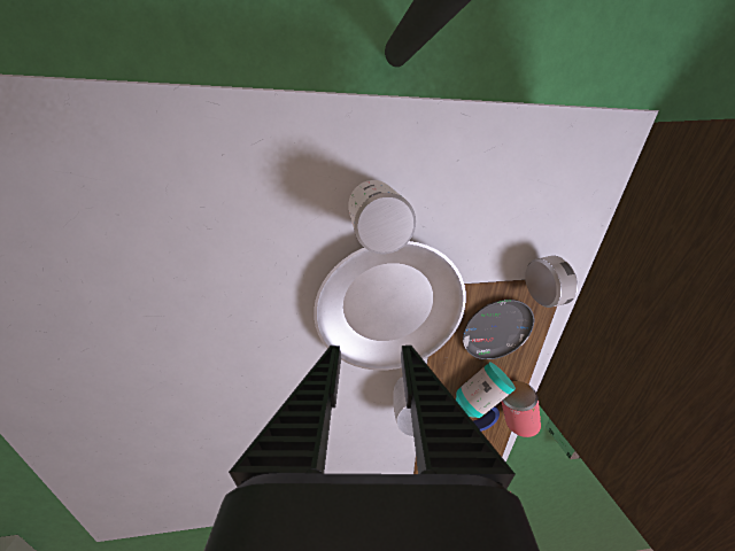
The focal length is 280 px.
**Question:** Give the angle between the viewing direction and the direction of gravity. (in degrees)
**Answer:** ~28 deg

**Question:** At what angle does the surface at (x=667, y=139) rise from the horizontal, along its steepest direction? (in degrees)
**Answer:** ~90 deg

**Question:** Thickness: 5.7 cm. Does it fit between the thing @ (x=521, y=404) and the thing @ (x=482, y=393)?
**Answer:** no

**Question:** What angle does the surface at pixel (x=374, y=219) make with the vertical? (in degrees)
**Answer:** ~90 deg

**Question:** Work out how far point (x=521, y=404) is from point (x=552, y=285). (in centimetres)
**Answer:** ~30.0 cm

